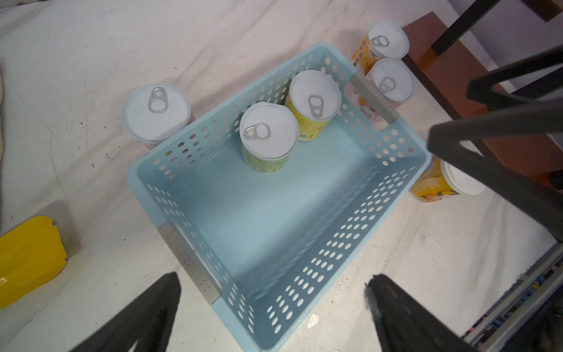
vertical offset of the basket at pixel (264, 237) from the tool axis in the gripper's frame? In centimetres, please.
For the arm to point straight at the basket at pixel (264, 237), its up/down shift in the gripper frame is 10.8cm down.

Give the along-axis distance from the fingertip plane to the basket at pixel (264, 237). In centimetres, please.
Still 14.3cm.

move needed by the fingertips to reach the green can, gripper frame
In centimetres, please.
That's 1.0cm to the left, 2.0cm up and 18.1cm forward.

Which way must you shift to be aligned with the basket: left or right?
Left.

